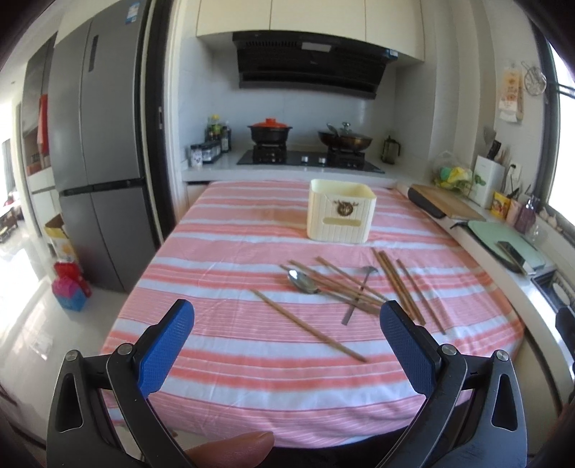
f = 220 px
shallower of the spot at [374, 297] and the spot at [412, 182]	The spot at [374, 297].
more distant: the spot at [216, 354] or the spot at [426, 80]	The spot at [426, 80].
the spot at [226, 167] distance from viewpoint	96.4 centimetres.
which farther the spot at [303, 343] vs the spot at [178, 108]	The spot at [178, 108].
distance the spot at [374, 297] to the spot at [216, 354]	29.5 centimetres.
